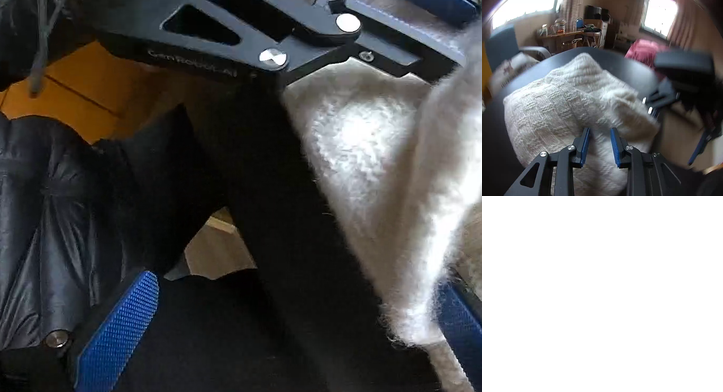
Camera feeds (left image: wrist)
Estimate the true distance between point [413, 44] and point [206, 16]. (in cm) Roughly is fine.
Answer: 6
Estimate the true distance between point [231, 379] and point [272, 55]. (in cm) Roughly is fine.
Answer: 24
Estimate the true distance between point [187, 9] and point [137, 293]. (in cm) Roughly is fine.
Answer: 9
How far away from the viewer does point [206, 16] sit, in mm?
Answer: 86
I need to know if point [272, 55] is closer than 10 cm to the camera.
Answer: yes
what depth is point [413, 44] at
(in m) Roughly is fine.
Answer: 0.08
